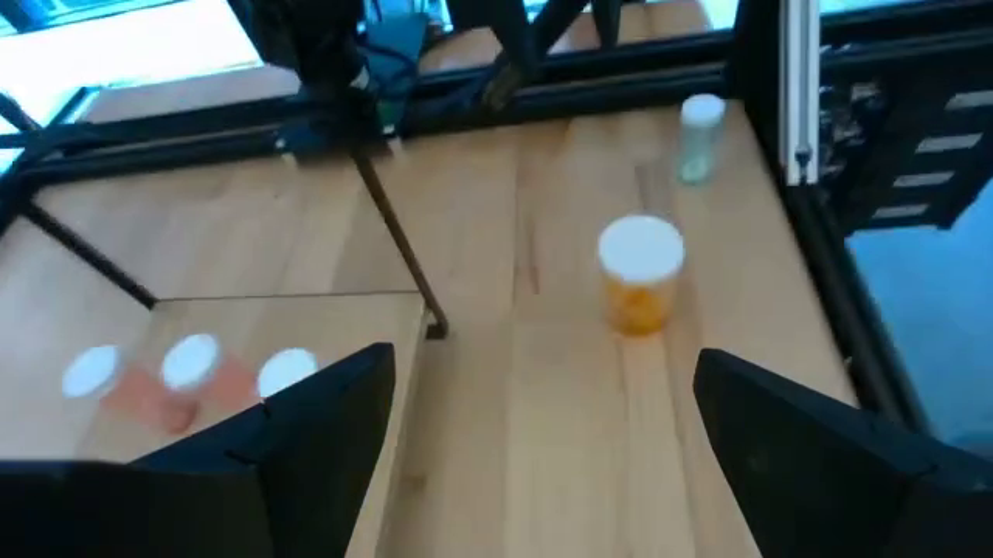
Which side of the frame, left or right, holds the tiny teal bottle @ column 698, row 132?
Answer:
right
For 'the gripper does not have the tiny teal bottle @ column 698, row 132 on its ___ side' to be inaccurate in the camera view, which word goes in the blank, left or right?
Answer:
right
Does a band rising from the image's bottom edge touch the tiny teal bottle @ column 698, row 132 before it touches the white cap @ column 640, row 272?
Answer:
no
